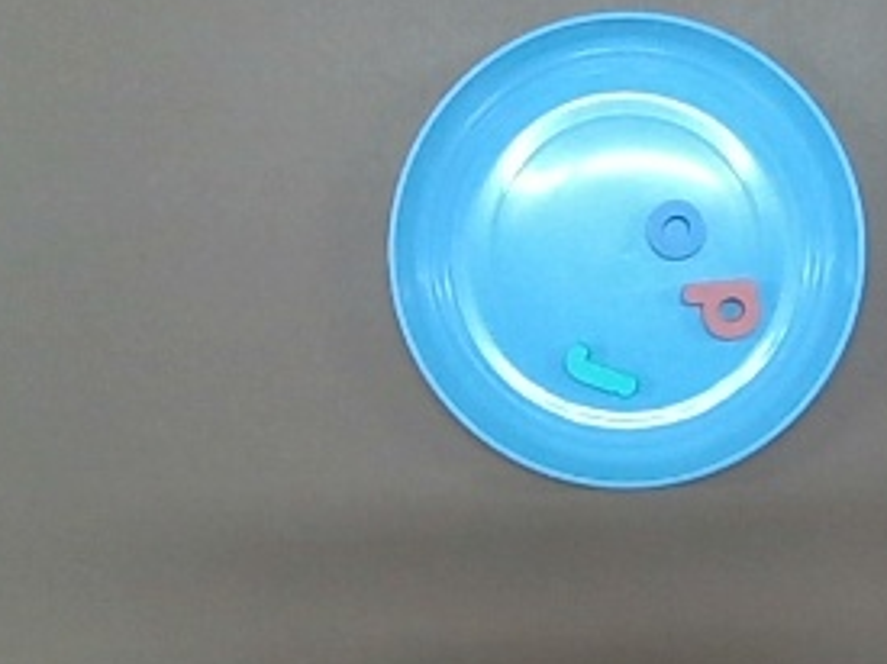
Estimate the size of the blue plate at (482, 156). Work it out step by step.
Real span ≈ 20.0 cm
Edge pixels: (388, 251), (866, 251)
Apparent span = 866 - 388 = 478 px
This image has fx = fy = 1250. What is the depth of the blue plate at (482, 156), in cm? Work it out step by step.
Depth = focal length * real span / apparent span = 1250 * 20.0 / 478 = 52.3 cm
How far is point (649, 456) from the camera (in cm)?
53.8
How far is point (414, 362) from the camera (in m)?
0.55
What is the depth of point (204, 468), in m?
0.56
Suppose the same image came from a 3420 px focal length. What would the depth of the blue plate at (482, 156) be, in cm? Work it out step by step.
Depth = focal length * real span / apparent span = 3420 * 20.0 / 478 = 143.1 cm
